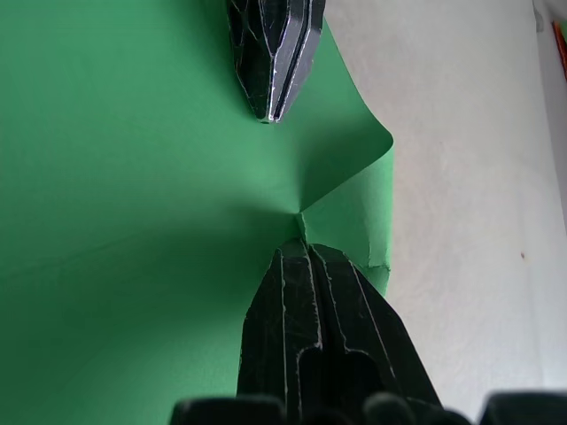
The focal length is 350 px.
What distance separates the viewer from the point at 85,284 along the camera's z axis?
0.247ft

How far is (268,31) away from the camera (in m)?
0.10

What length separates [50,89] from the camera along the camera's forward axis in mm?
80

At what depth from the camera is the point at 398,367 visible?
0.06 metres

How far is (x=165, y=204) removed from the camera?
0.291 feet

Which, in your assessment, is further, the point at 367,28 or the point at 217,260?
the point at 367,28

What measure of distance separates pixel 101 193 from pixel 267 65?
0.06 m

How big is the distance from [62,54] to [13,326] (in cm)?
6.2

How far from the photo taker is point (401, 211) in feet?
0.45

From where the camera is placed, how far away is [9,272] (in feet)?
0.23

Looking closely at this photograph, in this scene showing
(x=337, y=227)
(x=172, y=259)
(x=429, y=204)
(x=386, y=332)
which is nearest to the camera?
(x=386, y=332)

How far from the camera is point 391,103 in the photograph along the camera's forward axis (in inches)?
6.03

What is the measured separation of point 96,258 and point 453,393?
13.7 cm

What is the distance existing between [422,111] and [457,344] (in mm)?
108

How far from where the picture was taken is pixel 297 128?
0.12 metres

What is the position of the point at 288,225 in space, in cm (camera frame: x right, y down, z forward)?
(0.1, 0.5, 10.6)

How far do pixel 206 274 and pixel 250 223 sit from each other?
0.76 inches

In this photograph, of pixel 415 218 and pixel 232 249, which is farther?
pixel 415 218

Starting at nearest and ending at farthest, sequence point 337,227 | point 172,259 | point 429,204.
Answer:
point 172,259 → point 337,227 → point 429,204

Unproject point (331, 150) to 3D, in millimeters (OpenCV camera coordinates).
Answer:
(17, -20, 120)

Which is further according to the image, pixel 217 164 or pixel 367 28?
pixel 367 28

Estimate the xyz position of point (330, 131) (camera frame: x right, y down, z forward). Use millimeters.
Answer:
(16, -27, 122)

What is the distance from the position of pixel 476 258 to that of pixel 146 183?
15.2 cm
